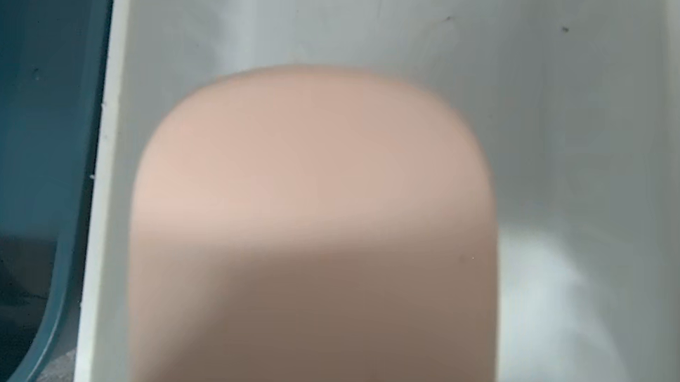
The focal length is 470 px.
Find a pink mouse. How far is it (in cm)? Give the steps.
Location: (317, 273)
Edges: (128, 306), (497, 306)
Size in the image = 497 − 128 = 369 px
True size ≈ 5.3 cm
Distance from the camera = focal length × true size / size in the image = 470 × 5.3 / 369 = 6.8 cm
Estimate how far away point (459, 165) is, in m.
0.07
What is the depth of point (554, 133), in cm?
17.3
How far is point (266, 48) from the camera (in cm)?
20.0
